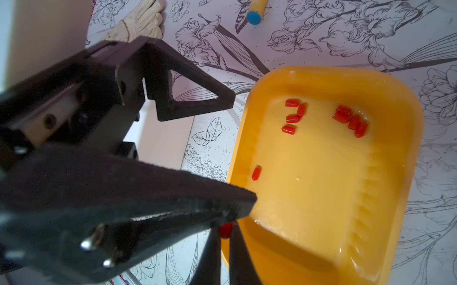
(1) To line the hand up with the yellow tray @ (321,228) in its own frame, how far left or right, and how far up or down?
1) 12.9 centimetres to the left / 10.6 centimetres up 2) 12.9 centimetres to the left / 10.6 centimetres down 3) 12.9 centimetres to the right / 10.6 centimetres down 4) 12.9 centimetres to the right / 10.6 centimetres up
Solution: 3
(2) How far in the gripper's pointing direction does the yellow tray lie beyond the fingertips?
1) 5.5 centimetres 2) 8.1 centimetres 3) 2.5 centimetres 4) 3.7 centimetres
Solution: 2
